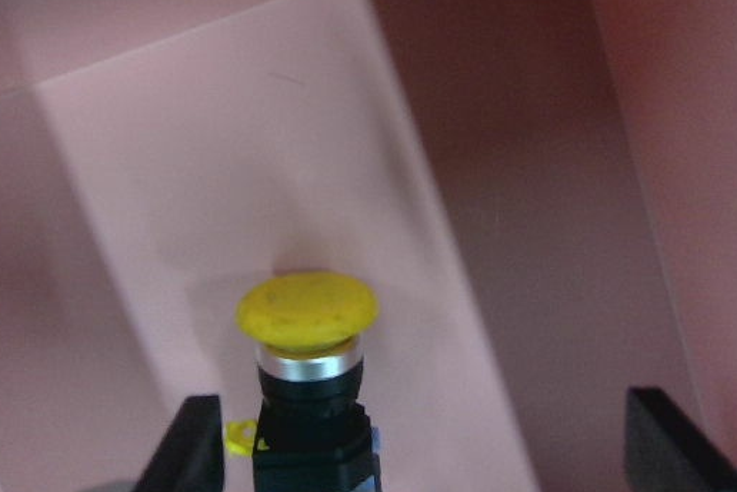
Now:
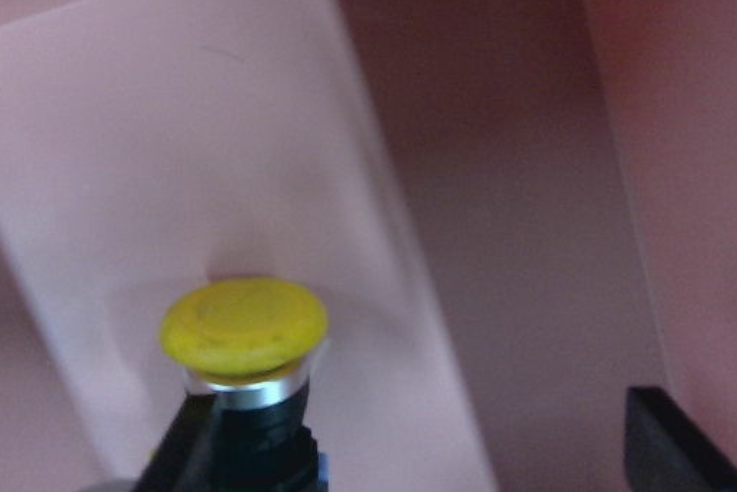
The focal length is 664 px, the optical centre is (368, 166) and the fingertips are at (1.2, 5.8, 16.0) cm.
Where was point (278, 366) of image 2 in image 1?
[338, 343]
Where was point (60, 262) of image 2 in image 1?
[148, 260]
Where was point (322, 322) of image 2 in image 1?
[374, 306]
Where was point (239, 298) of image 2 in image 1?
[303, 286]
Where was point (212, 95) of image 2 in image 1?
[277, 115]
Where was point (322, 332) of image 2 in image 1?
[375, 314]
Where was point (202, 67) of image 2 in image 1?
[269, 91]
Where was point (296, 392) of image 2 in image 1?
[352, 368]
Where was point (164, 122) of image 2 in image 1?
[237, 138]
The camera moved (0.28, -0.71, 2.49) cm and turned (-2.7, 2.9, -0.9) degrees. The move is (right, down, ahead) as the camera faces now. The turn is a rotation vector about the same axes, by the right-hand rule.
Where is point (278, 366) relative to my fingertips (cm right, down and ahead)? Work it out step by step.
Match in image 1: (338, 343)
Lens distortion: small
Without the rotation = (338, 343) rotated by (2.7, -2.9, 0.9) degrees = (302, 310)
Shift in y = 310 − 366 = -56 px
Pixels from centre = 310 − 166 = 144 px
Depth = (focal length × move down − pixels from centre × move ahead) / shift = (664 × (-0.71) − 144 × 2.49) / (-56) = (-471.44 − 358.56) / (-56) = -830 / (-56) = 14.8 cm
Right of the camera = (x − centre x) × depth / focal length = (278 − 368) × 14.8 / 664 = -2.0 cm
Down from the camera = (y − centre y) × depth / focal length = (366 − 166) × 14.8 / 664 = 4.5 cm
Offset = (right, down, depth) − fingertips = (-2.0, 4.5, 14.8) − (1.2, 5.8, 16.0) = (-3.2, -1.3, -1.2) cm
Between the fingers? maybe
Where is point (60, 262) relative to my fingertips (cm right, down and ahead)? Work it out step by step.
Match in image 1: (148, 260)
Lens distortion: small
Without the rotation = (148, 260) rotated by (2.7, -2.9, 0.9) degrees = (110, 226)
Shift in x = 110 − 60 = 50 px
Pixels from centre = 110 − 368 = -258 px
Depth = (focal length × move right − pixels from centre × move ahead) / shift = (664 × 0.28 − (-258) × 2.49) / 50 = (185.92 − (-642.42)) / 50 = 828.34 / 50 = 16.6 cm
Right of the camera = (x − centre x) × depth / focal length = (60 − 368) × 16.6 / 664 = -7.7 cm
Down from the camera = (y − centre y) × depth / focal length = (262 − 166) × 16.6 / 664 = 2.4 cm
Offset = (right, down, depth) − fingertips = (-7.7, 2.4, 16.6) − (1.2, 5.8, 16.0) = (-8.9, -3.4, 0.6) cm
Between the fingers? no
